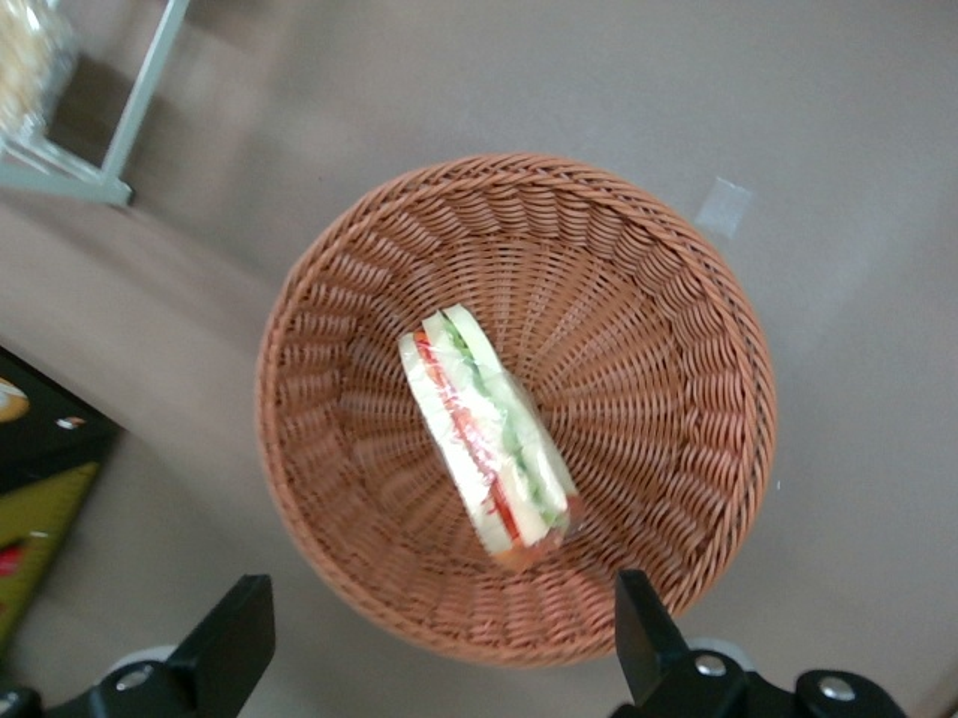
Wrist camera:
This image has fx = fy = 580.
object width the basket: 0.290 meters.
dist the sandwich near (485,448) to the basket near (346,346): 0.137 meters.
depth at the sandwich: 0.286 meters.
